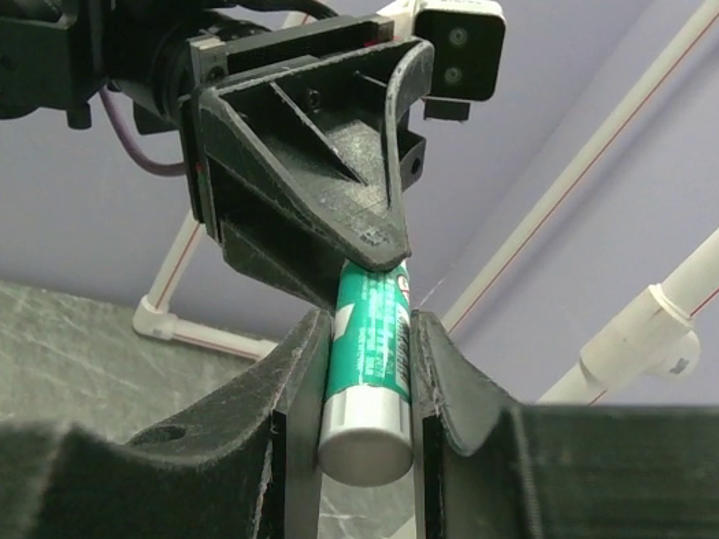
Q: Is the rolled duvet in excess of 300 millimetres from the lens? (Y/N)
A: not in the image
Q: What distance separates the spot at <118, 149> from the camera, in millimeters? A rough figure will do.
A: 674
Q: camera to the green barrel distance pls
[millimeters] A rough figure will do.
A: 139
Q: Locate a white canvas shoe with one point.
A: no white canvas shoe in this image
